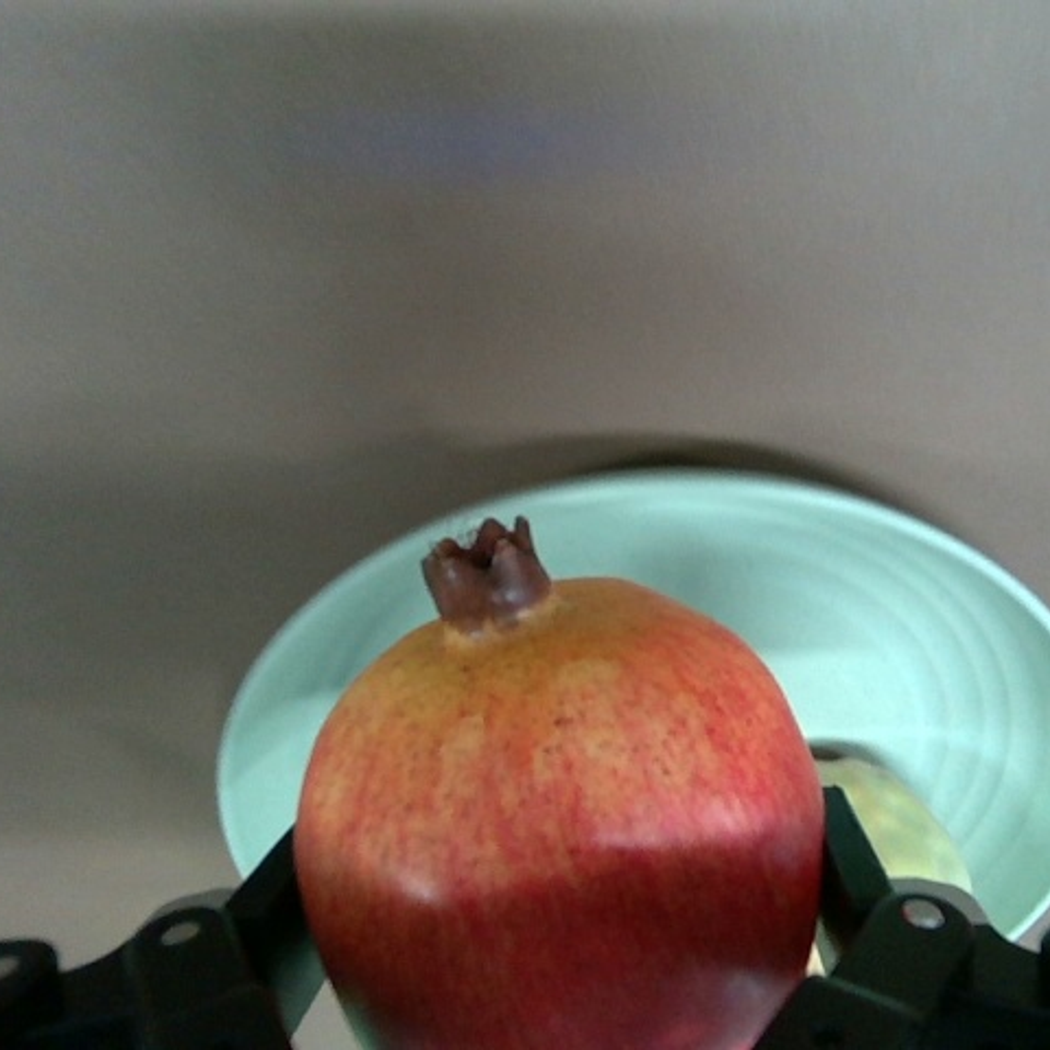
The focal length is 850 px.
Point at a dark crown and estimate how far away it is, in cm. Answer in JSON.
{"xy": [484, 572], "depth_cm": 12.1}
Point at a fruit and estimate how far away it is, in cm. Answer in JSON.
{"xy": [556, 812], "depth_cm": 10.2}
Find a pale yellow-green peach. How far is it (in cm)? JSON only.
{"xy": [897, 817], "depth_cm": 22.2}
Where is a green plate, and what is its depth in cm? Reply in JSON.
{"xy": [919, 635], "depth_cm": 20.6}
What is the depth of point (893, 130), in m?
0.154
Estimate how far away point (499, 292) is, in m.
0.168
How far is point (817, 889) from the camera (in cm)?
12.5
